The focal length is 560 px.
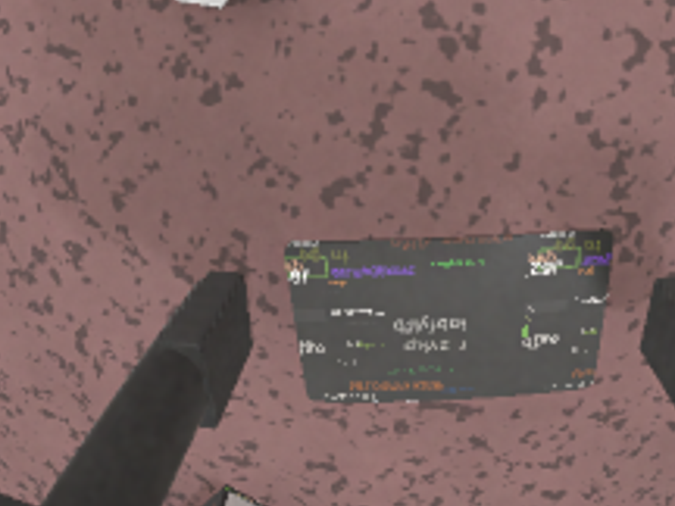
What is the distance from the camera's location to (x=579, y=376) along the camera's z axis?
154mm

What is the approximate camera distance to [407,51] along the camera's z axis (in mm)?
119

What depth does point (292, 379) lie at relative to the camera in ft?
0.543

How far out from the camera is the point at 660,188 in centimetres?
12.6

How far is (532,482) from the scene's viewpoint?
7.01 inches

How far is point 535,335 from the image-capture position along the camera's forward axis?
5.85 inches

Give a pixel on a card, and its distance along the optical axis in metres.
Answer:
[448,313], 0.148 metres

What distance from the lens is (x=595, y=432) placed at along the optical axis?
16.5cm

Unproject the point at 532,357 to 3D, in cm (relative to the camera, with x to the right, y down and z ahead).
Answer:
(5.5, 3.1, 15.2)

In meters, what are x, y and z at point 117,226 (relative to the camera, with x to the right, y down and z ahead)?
(-0.062, -0.005, 0.150)

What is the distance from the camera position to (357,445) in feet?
0.575
